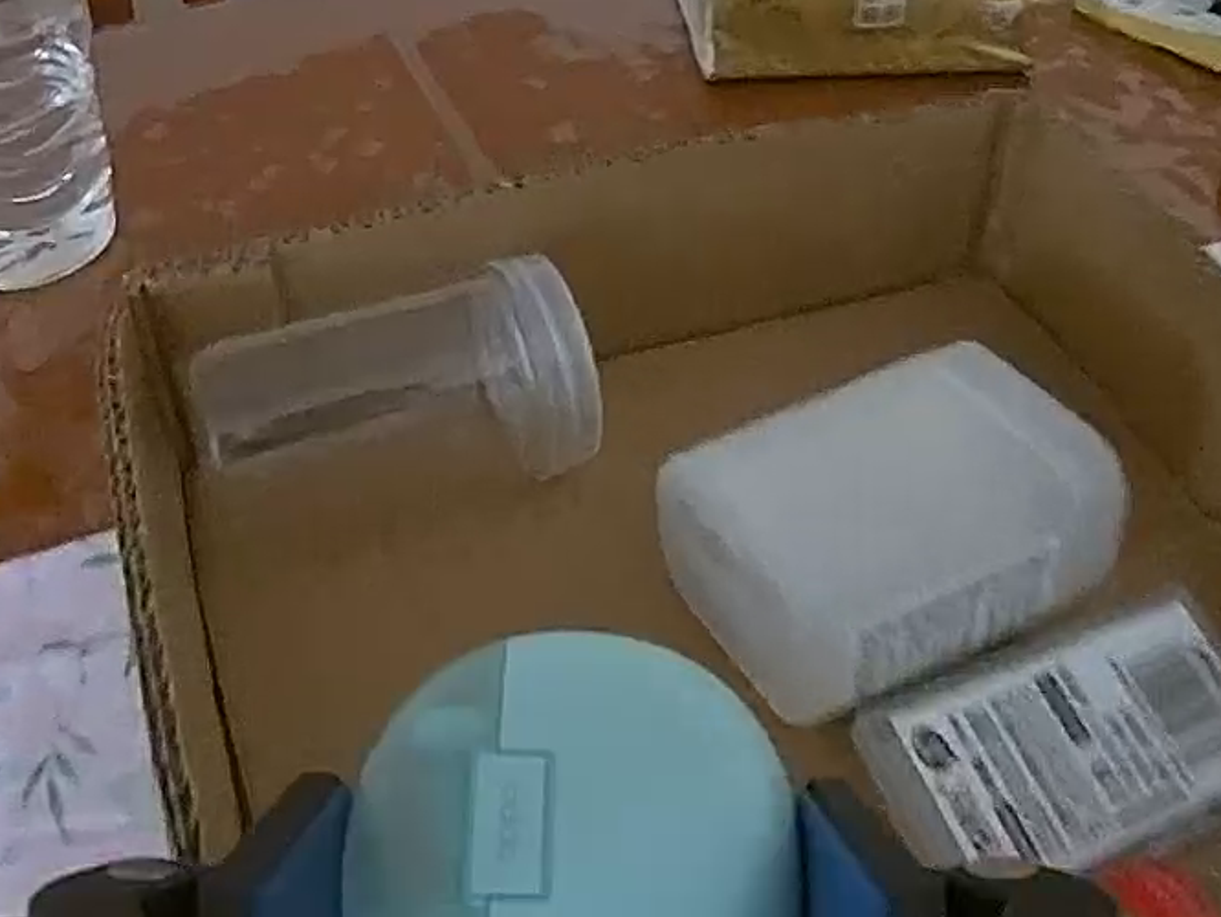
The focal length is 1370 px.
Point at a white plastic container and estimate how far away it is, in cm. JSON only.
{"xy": [902, 519], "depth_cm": 26.9}
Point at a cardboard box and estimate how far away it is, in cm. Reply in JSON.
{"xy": [750, 272], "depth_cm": 36.6}
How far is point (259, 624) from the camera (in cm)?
30.7
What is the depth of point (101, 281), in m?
0.42
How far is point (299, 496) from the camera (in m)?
0.32
